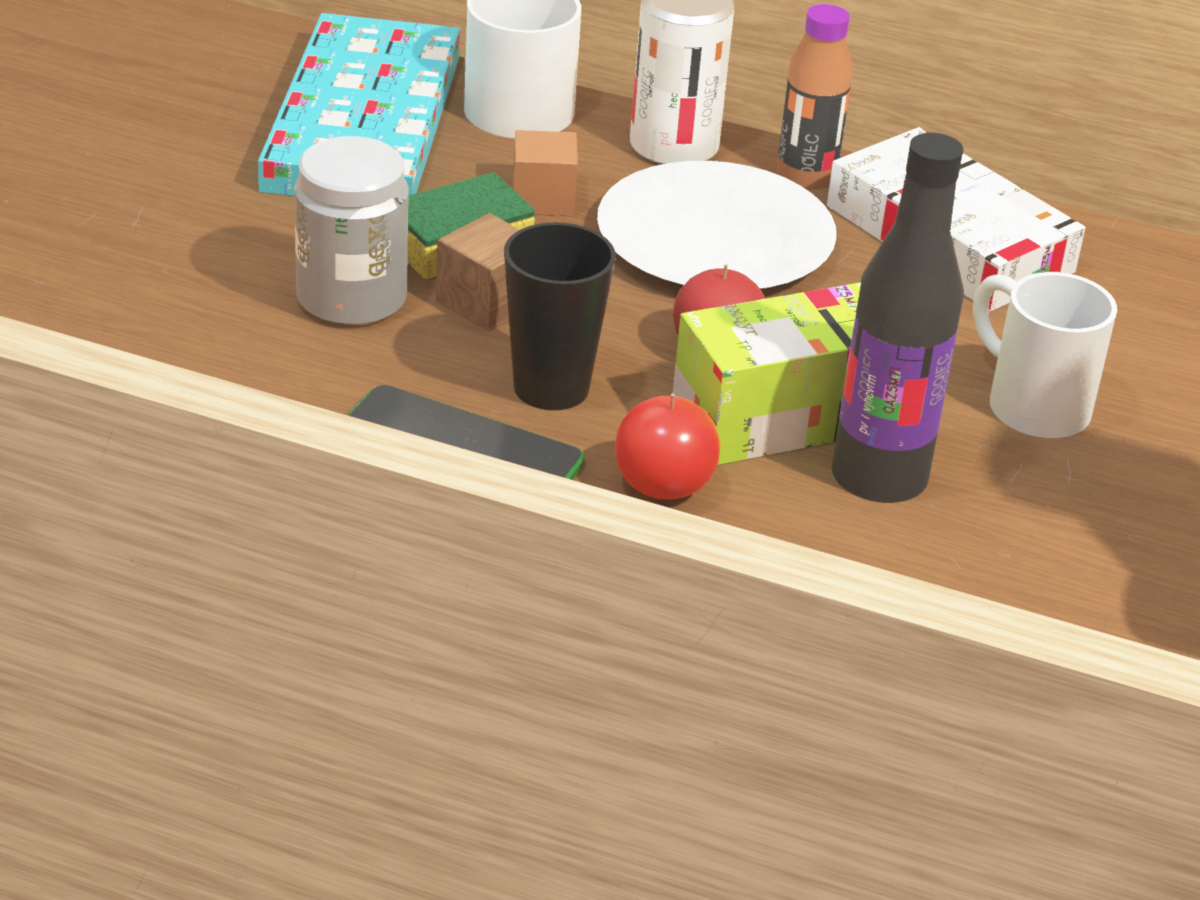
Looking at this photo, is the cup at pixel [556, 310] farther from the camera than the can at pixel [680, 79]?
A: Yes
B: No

B

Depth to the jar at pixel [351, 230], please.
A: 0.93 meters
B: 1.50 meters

B

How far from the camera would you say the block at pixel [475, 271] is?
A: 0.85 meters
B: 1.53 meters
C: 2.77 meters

B

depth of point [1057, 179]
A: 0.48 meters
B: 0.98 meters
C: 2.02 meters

C

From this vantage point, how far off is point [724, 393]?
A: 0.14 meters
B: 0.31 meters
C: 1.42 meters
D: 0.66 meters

C

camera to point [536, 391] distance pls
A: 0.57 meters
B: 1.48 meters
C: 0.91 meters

B

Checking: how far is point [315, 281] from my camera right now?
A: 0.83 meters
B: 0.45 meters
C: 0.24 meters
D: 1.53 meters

D

